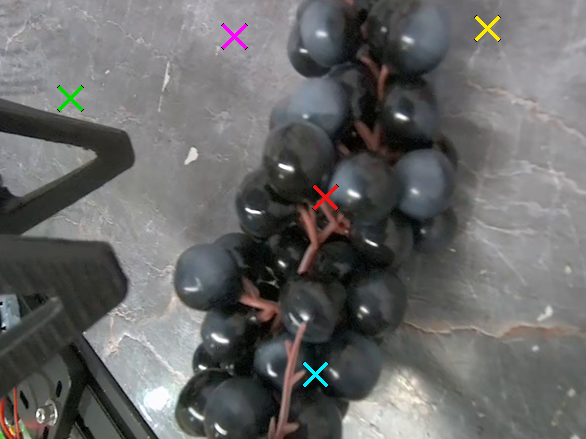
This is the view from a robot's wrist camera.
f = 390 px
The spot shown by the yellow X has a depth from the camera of 124 millimetres.
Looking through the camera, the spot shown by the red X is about 103 millimetres away.
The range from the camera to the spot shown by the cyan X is 100 millimetres.
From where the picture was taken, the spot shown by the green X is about 283 millimetres away.
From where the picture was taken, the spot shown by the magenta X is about 193 millimetres away.
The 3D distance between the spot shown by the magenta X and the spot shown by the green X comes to 153 millimetres.
